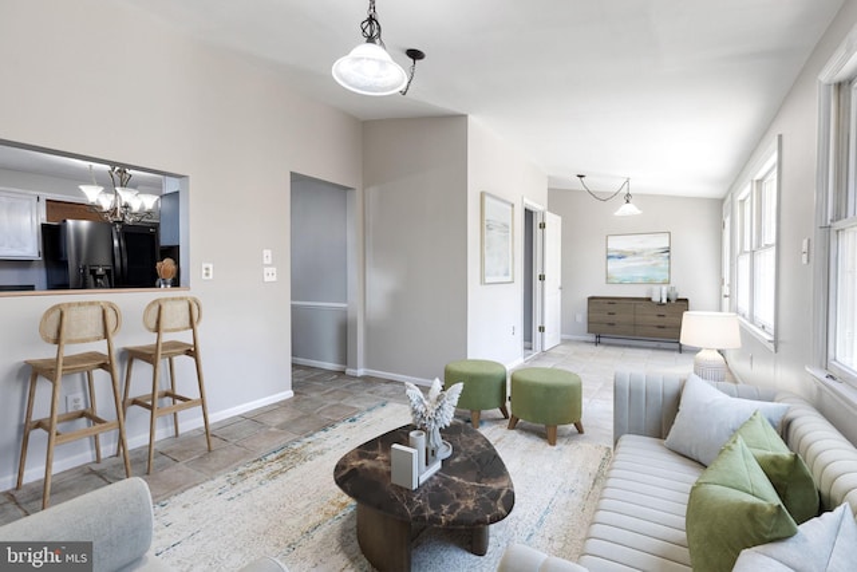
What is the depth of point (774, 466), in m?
1.169
